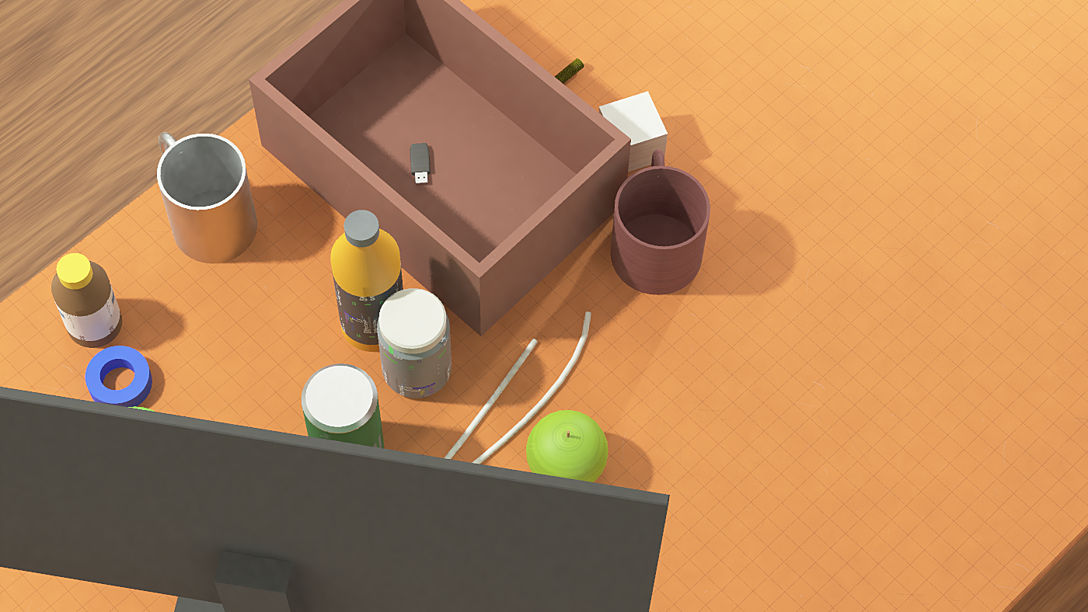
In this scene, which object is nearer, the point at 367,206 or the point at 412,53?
the point at 367,206

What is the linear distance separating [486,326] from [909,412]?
1.316 feet

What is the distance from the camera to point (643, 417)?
2.008 metres

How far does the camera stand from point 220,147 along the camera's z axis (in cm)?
202.8

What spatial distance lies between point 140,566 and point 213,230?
405 millimetres

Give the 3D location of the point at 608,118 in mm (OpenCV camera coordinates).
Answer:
(62, -181, 2093)

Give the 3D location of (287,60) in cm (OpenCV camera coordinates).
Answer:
(-24.0, -23.0, 203.5)

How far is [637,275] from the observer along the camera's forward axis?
204.0 centimetres

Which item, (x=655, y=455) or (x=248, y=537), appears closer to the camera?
(x=248, y=537)

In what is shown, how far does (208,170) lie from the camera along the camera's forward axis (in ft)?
6.791

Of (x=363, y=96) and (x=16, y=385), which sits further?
(x=363, y=96)

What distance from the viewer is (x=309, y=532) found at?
5.191 ft

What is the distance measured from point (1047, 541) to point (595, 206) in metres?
0.516

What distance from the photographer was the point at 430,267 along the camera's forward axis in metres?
2.014

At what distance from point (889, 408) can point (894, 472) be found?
0.209 feet

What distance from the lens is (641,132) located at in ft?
6.845

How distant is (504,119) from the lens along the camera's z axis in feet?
7.041

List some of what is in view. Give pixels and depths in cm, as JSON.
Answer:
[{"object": "jar", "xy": [414, 343], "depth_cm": 191.8}, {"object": "cube", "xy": [638, 126], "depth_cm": 208.9}]
